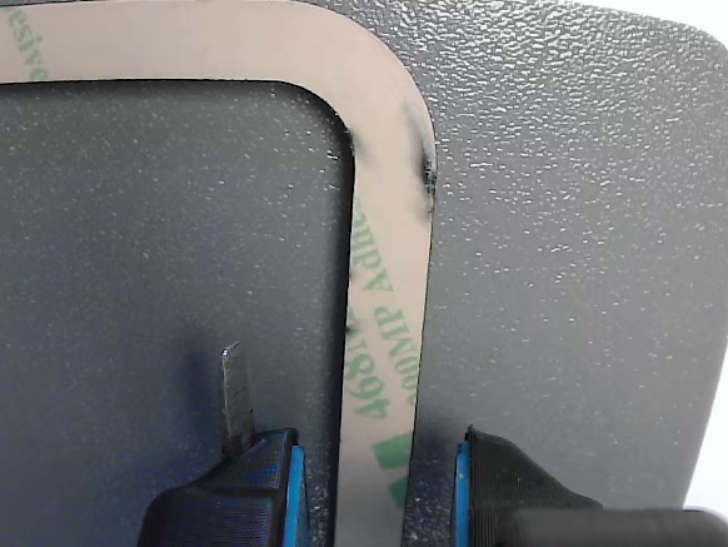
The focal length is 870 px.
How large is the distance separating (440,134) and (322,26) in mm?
23

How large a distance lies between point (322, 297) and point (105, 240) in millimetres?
33

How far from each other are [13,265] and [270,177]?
0.042 metres

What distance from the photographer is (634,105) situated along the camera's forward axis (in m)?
0.118

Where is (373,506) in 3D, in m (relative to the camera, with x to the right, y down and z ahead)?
(0.001, 0.037, 0.135)

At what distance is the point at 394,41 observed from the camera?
11.3 centimetres

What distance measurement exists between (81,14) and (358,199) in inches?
1.84

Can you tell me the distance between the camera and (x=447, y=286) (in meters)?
0.126

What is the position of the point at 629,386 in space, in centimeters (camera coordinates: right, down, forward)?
(4.3, 1.8, 13.4)

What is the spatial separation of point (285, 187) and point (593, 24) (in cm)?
5.0

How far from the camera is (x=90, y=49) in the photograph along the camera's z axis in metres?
0.108

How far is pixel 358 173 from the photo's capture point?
11.6 centimetres

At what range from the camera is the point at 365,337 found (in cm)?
12.6

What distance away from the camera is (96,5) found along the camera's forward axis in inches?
4.15

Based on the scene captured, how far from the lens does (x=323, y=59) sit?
11.1cm

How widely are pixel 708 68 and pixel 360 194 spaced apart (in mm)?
56

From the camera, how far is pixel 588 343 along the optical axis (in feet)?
0.429

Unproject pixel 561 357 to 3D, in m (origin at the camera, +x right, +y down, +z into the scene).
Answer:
(0.030, 0.013, 0.131)
